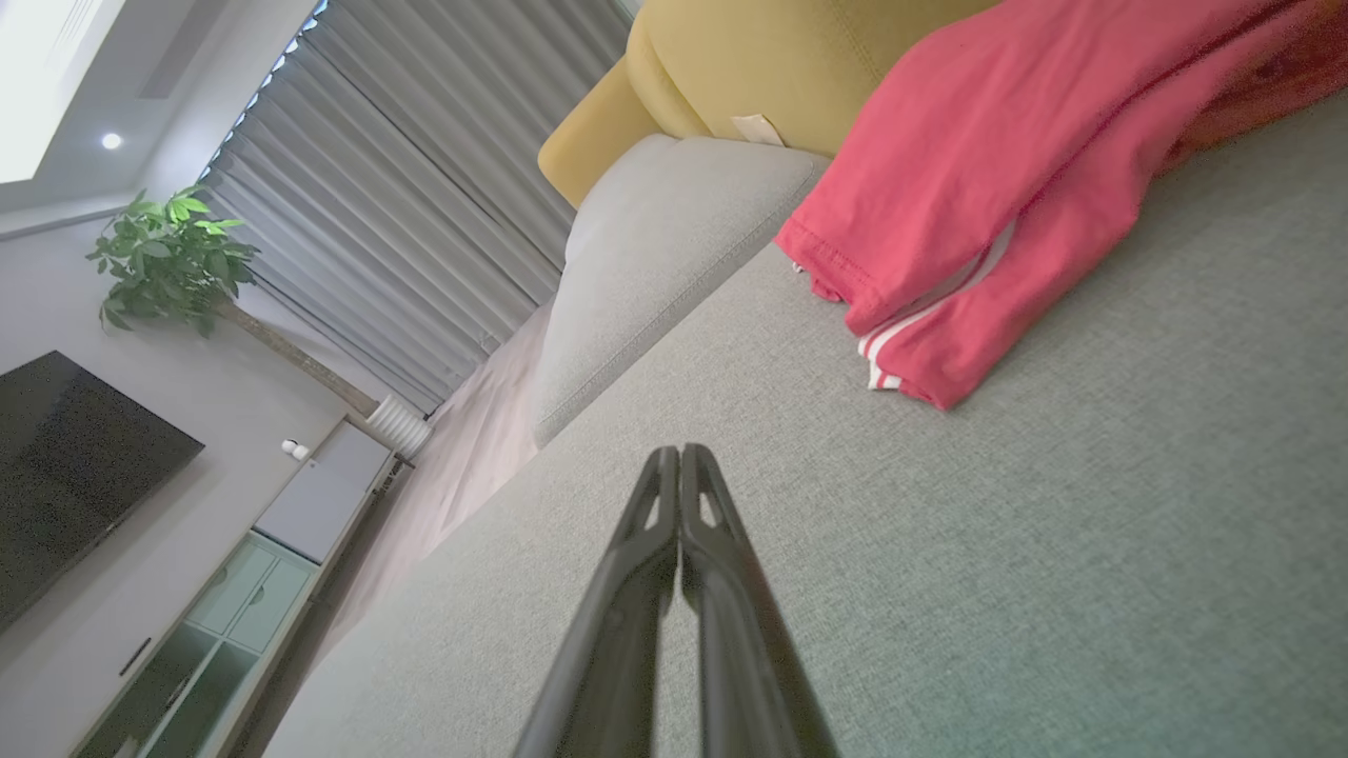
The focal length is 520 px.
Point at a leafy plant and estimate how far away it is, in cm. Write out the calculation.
Location: (169, 258)
Opposite edges: (113, 326), (217, 219)
Size in the image = √((217 - 113)² + (326 - 219)²) = 149 px
Real size ≈ 77.6 cm
Depth = focal length × real size / size in the image = 520 × 77.6 / 149 = 270.8 cm
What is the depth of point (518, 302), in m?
3.827
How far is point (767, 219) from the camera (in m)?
0.615
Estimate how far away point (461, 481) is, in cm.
215.6
